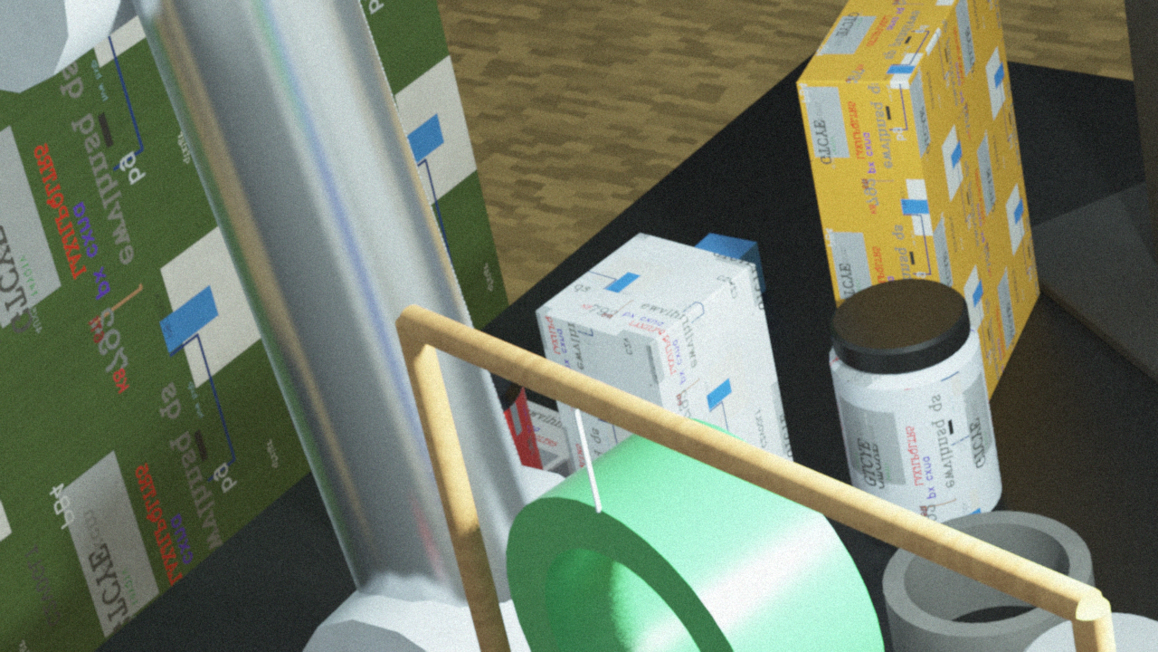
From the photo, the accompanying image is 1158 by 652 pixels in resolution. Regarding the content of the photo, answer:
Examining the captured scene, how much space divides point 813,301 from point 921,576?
0.324 m

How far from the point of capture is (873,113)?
1587 mm

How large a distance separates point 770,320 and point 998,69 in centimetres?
20.7

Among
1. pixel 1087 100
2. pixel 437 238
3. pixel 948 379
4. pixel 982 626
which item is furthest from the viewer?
pixel 1087 100

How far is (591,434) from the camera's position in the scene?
4.935 ft

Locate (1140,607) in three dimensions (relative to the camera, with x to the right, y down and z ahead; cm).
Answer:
(26.2, 13.1, 154.0)

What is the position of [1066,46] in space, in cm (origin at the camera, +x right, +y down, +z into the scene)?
(52.9, -30.3, 358.0)

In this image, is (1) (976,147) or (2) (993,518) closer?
(2) (993,518)

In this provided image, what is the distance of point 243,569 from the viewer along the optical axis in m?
1.712

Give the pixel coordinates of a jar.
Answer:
(915, 399)

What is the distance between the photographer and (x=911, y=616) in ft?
4.880

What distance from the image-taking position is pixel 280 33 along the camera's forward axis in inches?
47.65

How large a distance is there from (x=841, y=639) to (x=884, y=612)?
64.7cm

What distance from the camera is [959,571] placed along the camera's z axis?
80.6 centimetres

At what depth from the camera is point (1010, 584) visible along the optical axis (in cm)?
79.3

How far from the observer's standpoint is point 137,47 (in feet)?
6.949

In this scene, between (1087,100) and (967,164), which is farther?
(1087,100)

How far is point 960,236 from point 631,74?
208.8 cm
